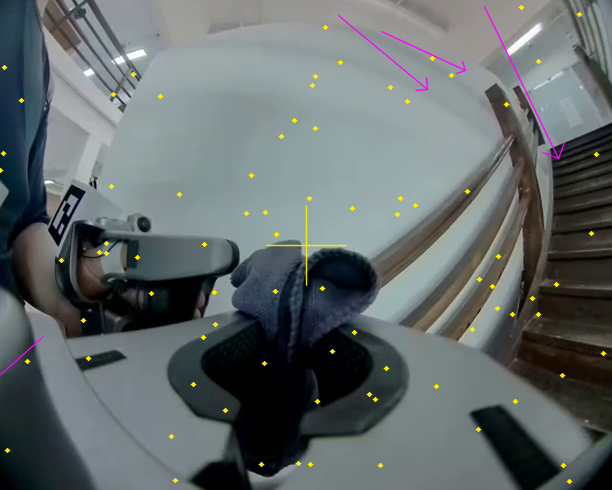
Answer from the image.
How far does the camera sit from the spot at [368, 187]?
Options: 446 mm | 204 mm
446 mm
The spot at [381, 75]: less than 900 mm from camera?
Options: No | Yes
Yes
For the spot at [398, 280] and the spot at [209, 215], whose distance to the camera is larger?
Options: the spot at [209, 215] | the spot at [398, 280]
the spot at [398, 280]
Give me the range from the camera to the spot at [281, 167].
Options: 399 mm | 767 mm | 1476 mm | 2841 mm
399 mm
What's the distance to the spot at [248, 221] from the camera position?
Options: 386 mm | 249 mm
386 mm
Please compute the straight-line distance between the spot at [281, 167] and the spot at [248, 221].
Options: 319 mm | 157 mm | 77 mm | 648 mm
157 mm
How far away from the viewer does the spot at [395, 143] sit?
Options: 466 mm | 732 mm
466 mm
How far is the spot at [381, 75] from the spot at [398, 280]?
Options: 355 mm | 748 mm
748 mm
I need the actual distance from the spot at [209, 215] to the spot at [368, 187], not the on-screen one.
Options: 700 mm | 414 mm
414 mm
